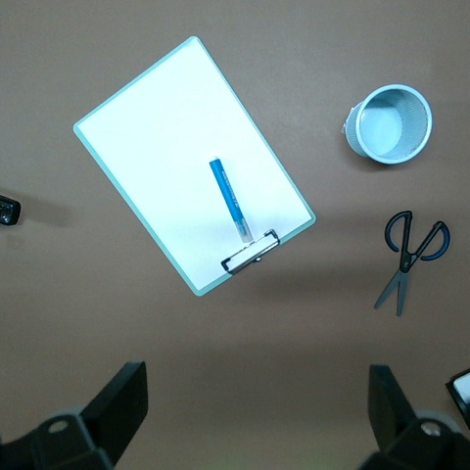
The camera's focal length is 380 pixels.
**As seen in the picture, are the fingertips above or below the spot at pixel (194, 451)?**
Above

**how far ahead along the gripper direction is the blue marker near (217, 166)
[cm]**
39.0 cm

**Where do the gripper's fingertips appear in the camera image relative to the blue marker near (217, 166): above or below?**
Below

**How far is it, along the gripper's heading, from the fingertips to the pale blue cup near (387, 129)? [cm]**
38.6 cm

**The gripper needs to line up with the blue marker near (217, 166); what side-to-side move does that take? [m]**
Left by 0.083 m

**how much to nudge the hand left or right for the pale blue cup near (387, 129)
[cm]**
Right by 15.6 cm

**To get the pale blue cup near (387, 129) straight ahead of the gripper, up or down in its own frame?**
Up

